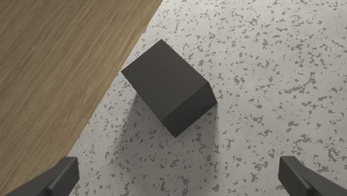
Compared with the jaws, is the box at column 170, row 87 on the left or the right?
left

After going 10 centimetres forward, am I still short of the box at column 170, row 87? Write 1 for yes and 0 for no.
1

